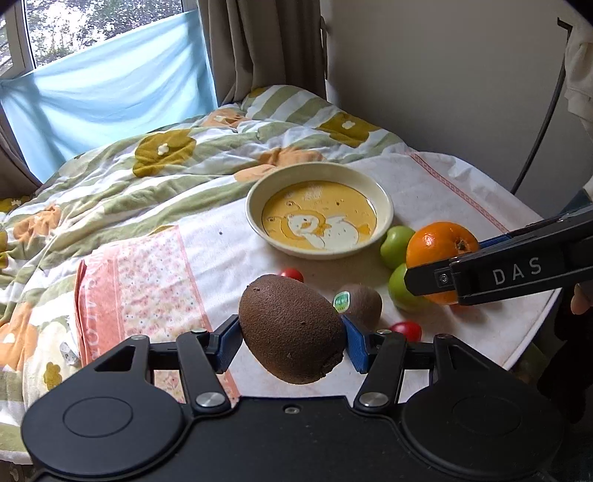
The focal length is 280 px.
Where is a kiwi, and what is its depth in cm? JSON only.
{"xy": [293, 330], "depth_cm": 12.3}
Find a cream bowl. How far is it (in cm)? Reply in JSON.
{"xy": [282, 178], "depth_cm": 42.7}
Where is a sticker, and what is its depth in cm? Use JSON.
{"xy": [343, 298], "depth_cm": 26.3}
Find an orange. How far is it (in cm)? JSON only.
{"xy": [443, 240], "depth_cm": 15.6}
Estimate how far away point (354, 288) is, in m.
0.266
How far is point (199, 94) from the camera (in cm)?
128.4
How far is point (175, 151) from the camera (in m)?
0.868
